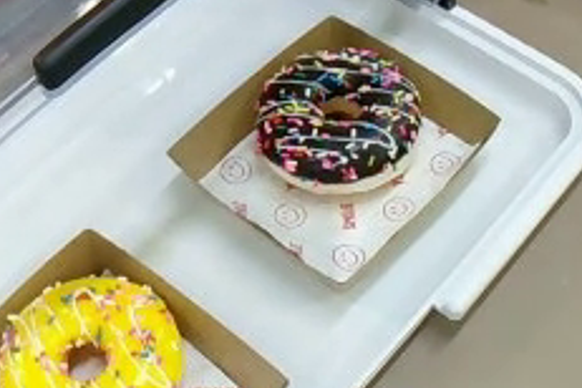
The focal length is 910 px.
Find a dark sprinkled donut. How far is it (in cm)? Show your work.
Location: (341, 112)
Edge pixels: (258, 120), (419, 120)
Apparent size = 419 − 258 = 161 px
Real size ≈ 9.0 cm
Distance = focal length × real size / apparent size = 910 × 9.0 / 161 = 50.9 cm
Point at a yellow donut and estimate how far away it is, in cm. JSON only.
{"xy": [112, 318], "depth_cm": 44.4}
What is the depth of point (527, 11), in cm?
59.3
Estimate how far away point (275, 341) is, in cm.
47.3
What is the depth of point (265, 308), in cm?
48.3
